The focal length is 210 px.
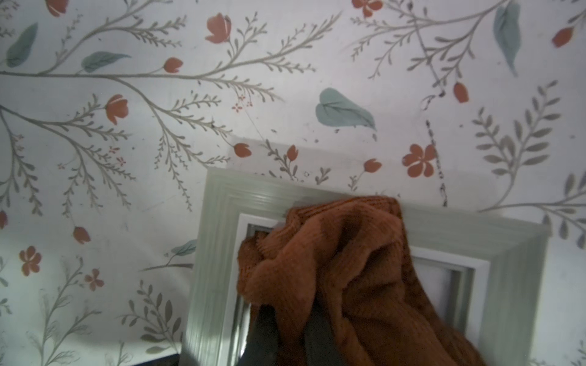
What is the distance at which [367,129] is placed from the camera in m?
0.108

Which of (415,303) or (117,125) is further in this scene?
(117,125)

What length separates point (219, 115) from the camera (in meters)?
0.116

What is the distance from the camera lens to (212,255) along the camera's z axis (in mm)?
98

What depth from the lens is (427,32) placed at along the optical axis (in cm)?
10.4

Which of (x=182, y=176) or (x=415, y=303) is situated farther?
(x=182, y=176)

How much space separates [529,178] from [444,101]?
53 mm

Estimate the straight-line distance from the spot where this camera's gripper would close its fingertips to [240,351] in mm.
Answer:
38

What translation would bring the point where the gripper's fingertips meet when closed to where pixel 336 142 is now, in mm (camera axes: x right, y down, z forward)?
(24, -69, 14)

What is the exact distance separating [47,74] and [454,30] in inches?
9.30

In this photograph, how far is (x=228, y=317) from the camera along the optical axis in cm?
9.8

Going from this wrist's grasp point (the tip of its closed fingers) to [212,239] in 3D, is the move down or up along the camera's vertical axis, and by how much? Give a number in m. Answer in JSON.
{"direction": "up", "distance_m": 0.024}

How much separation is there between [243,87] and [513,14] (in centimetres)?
14.0

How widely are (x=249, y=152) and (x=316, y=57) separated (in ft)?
0.197

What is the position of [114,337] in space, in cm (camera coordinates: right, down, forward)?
(-10.5, 8.9, 12.2)

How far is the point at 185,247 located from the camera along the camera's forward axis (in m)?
0.118

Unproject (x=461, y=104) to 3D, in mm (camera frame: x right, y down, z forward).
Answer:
(86, -35, 103)

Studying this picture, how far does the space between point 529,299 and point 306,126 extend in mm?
120

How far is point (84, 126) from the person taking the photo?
0.409ft

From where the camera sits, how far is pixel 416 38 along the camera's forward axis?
0.105 meters

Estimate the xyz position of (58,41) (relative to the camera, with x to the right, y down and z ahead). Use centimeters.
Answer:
(-14.4, -8.0, 12.7)

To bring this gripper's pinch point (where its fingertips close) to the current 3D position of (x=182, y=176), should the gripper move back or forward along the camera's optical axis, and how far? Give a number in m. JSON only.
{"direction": "forward", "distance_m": 0.023}

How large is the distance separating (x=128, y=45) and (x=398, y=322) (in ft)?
0.643

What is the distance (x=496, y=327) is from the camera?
8.8cm
